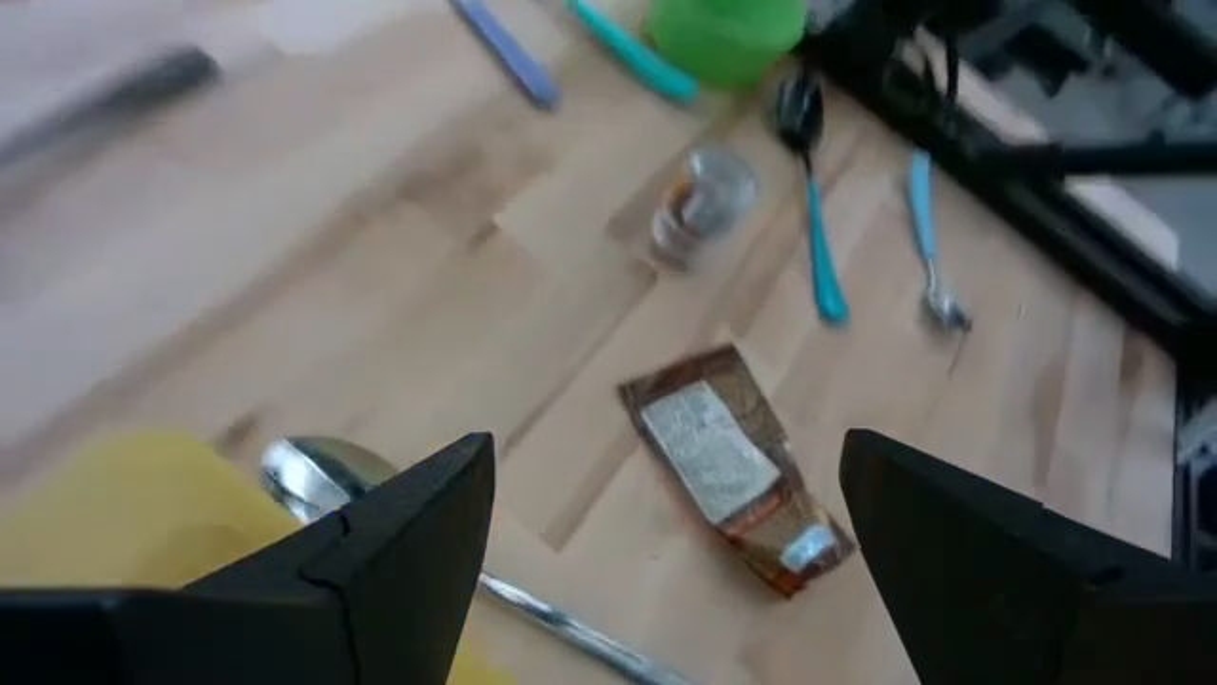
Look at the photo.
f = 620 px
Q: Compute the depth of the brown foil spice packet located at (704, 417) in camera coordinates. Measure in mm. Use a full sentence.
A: The distance from the camera to the brown foil spice packet located at (704, 417) is 309 millimetres.
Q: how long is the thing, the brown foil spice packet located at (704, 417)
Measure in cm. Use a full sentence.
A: The length of the brown foil spice packet located at (704, 417) is about 11.9 centimetres.
